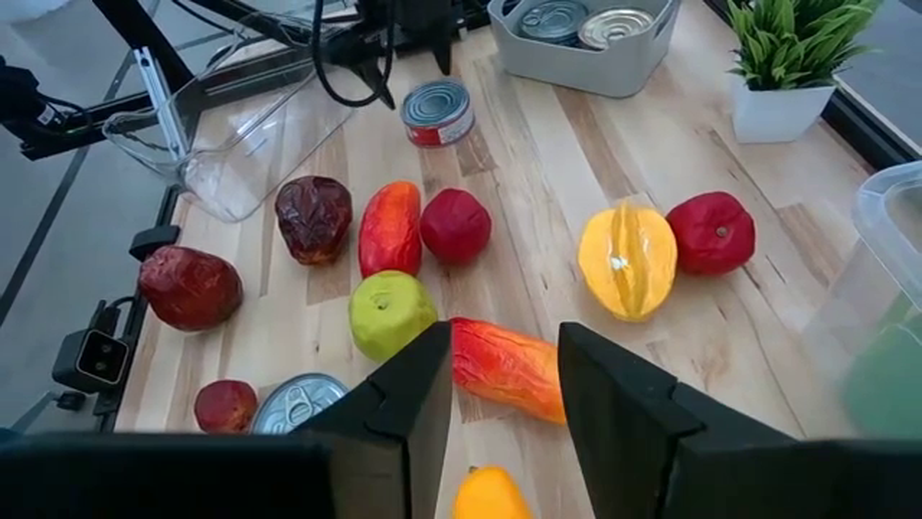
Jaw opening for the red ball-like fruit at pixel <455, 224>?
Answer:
6.1 cm
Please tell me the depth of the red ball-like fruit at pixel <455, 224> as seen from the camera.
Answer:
40.9 cm
